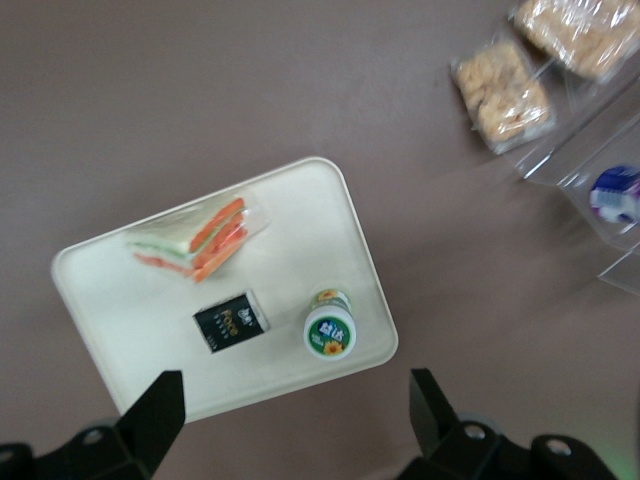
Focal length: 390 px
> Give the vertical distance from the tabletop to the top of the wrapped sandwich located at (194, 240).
~10.8 centimetres.
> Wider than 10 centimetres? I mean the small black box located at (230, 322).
Nope.
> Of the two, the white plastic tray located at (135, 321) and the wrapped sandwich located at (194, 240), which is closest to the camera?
The wrapped sandwich.
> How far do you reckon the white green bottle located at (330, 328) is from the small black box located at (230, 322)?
~13.3 centimetres.
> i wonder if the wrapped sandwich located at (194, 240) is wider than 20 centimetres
Nope.
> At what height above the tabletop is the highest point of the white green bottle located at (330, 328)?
~8.6 centimetres.
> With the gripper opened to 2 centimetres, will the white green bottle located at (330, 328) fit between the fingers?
Nope.
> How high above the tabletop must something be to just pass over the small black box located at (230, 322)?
~3.1 centimetres.
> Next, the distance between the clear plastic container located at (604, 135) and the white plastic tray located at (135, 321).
~60.3 centimetres.
